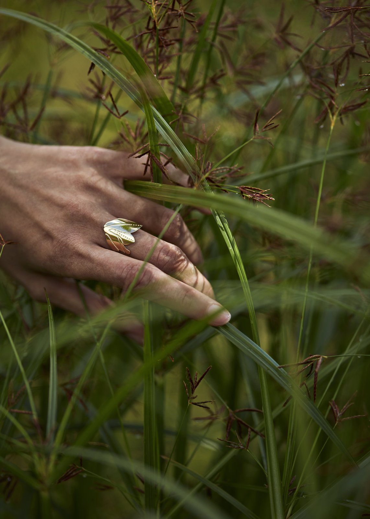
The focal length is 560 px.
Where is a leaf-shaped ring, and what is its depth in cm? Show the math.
Position in the image: (120, 233)
Endpoints: (113, 249), (127, 220)
Apparent span = √((127 − 113)² + (249 − 220)²) = 32 px
Physical span ≈ 1.9 cm
Distance = focal length × physical span / apparent span = 560 × 1.9 / 32 = 33.2 cm
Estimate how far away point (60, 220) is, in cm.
33.7
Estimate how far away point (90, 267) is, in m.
0.32
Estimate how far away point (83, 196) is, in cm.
33.8
